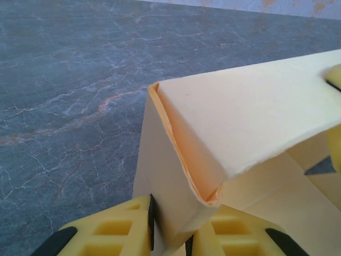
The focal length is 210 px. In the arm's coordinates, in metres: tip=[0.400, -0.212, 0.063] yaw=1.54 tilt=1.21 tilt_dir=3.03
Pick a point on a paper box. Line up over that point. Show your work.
Paper box: at (239, 107)
Going straight down, the gripper lands at: (170, 206)
Gap right in the image ≈ 0.012 m
Gap up in the image ≈ 0.011 m
Image right, in the arm's axes = (cos(yaw), sin(yaw)) = (cos(1.54), sin(1.54)) = (0.031, 1.000)
Image up, in the arm's axes = (-sin(yaw), cos(yaw)) = (-1.000, 0.031)
Move = gap right × image right + gap up × image up = 0.012 × (0.031, 1.000) + 0.011 × (-1.000, 0.031) = (-0.011, 0.012) m
Goal = tip + move = (0.400, -0.212) + (-0.011, 0.012) = (0.389, -0.200) m
Length of the move = √((-0.011)² + 0.012²) = 0.016 m
Lined up already (within 0.02 m)? 0.016 < 0.02, so yes
